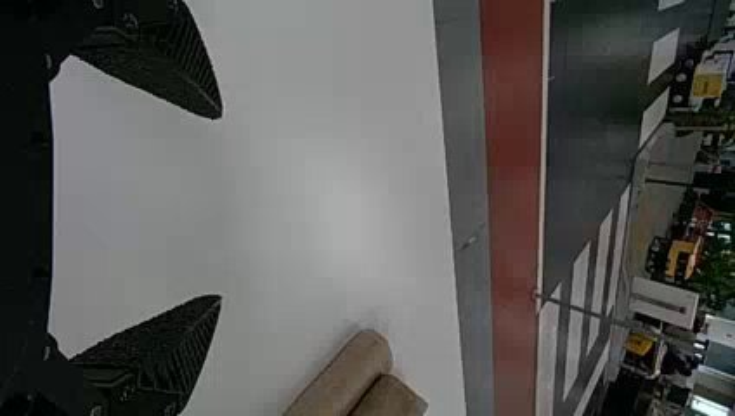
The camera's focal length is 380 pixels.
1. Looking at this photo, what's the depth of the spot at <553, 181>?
323.1 centimetres
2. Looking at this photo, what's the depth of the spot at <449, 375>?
63.2 centimetres
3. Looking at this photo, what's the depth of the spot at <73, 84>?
22.8 centimetres
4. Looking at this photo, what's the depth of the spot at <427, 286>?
53.7 centimetres
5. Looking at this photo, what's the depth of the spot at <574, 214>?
387.9 centimetres
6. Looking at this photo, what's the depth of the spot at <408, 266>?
49.7 centimetres
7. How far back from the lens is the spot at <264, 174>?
32.9 centimetres
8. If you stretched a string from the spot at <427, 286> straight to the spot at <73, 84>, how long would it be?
45.0 centimetres
